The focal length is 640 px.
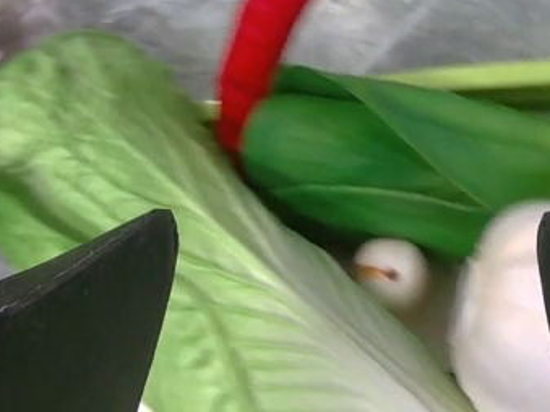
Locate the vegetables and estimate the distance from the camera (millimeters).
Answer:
(253, 317), 199 millimeters

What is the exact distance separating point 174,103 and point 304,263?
0.265 ft

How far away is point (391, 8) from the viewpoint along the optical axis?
0.315 m

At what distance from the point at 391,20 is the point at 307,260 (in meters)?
0.159

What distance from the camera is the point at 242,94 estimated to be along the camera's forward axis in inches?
9.19

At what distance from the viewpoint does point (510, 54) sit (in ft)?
0.990

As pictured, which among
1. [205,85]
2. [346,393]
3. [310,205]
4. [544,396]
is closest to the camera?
[544,396]

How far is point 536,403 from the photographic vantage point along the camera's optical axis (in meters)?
0.176

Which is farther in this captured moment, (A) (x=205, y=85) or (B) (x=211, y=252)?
(A) (x=205, y=85)

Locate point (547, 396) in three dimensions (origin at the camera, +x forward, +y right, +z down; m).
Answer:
(0.173, 0.076, 0.053)

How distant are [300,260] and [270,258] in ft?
0.038

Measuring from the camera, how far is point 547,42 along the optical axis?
0.971 feet

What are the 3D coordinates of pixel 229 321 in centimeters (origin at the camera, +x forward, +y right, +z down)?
(19.9, -1.3, 3.4)

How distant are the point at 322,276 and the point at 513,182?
73mm

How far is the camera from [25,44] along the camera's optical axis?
14.74 inches

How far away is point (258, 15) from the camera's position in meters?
0.211

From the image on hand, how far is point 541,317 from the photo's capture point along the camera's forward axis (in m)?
0.173

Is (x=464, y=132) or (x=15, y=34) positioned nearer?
(x=464, y=132)
